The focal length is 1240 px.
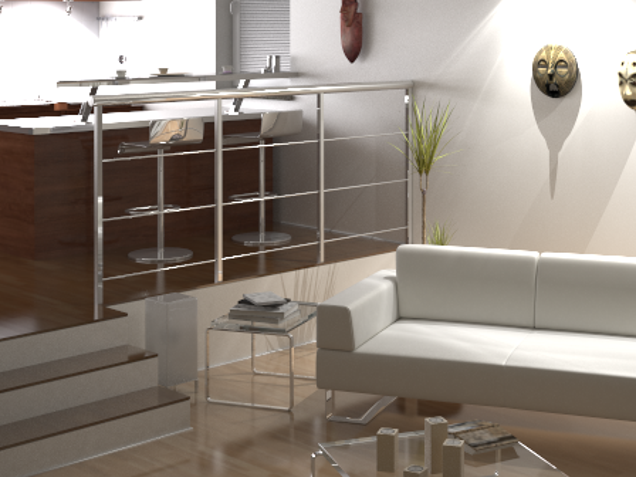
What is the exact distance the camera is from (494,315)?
241 inches

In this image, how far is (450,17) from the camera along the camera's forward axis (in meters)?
7.49

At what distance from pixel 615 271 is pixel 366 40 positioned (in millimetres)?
2788

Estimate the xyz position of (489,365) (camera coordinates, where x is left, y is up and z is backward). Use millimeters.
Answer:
(-750, -547, -5556)

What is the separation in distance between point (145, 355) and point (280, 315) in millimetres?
666

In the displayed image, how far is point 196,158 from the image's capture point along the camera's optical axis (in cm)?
831

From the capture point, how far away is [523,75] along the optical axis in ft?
23.4

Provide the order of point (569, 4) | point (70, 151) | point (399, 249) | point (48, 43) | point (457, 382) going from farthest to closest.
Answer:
point (48, 43) > point (70, 151) > point (569, 4) > point (399, 249) > point (457, 382)

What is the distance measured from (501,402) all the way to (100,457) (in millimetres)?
1743

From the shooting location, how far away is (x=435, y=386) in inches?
223

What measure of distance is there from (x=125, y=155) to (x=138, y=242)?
0.57 meters

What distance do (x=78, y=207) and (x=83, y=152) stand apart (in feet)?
1.11

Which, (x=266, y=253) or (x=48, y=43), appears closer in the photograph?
(x=266, y=253)

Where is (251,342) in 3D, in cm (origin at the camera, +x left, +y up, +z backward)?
(34, -54, -681)

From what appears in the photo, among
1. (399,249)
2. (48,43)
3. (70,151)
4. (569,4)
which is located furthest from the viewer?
(48,43)

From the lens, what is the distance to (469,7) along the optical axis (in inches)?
290

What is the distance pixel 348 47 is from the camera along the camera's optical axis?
26.5 ft

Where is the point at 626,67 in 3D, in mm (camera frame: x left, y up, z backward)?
(-1637, 895, -6466)

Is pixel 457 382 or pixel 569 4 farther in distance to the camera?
pixel 569 4

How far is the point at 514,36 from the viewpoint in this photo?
7142 mm

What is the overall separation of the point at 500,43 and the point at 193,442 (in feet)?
9.73

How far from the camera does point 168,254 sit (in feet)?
25.1

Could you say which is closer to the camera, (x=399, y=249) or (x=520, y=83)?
(x=399, y=249)
